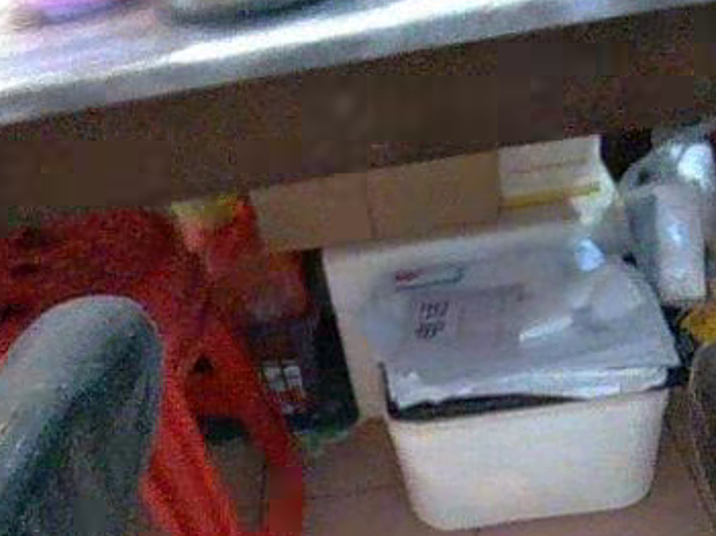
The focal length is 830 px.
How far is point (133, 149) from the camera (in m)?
0.471
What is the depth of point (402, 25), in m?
0.419
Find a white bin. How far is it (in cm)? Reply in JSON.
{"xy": [568, 457], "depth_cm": 95.1}
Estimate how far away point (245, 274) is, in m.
1.069
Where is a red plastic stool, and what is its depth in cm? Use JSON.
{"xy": [129, 253], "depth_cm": 79.7}
